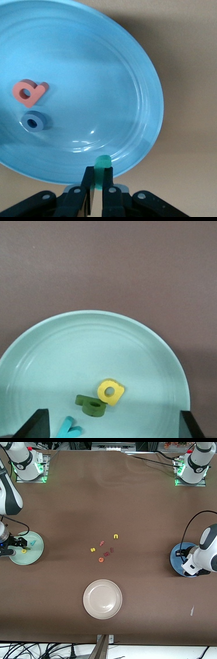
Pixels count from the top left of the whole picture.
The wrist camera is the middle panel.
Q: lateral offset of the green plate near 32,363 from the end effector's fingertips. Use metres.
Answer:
0.089 m left
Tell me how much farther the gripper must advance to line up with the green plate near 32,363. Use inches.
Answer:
~2.6 in
